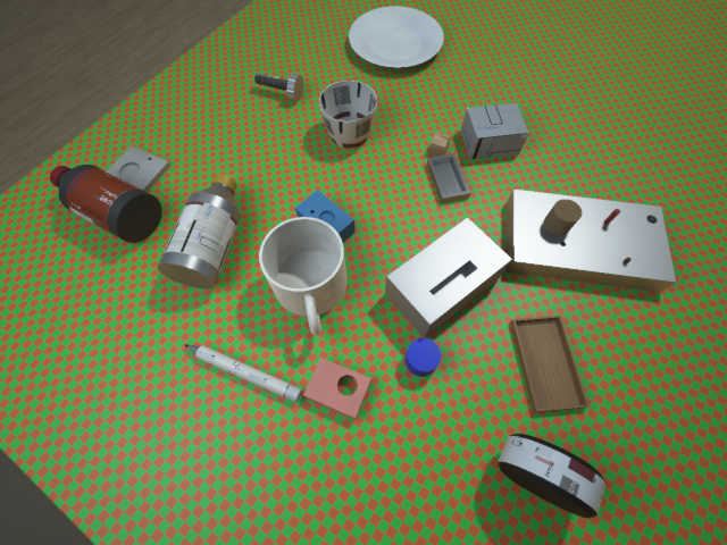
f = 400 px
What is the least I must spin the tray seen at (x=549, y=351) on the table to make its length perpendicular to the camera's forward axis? Approximately 85°
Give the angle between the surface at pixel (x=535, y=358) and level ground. Approximately 0°
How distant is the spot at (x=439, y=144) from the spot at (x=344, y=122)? Approximately 13.6 cm
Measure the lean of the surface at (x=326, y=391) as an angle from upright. Approximately 90°
